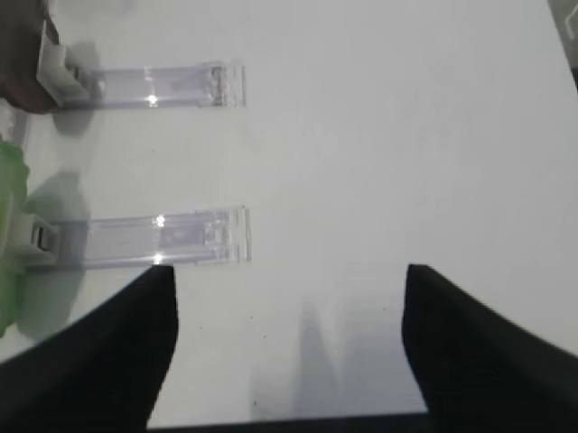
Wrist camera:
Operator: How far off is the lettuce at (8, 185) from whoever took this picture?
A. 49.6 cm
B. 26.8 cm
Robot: B
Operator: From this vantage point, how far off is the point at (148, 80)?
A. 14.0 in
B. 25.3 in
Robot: A
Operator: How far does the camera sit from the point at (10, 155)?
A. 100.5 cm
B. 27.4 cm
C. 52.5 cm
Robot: B
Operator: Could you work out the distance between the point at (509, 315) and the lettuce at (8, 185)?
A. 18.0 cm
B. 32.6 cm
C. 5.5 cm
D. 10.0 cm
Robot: B
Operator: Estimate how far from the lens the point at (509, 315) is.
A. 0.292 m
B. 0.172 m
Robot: A
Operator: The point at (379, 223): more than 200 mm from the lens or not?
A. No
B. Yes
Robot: B
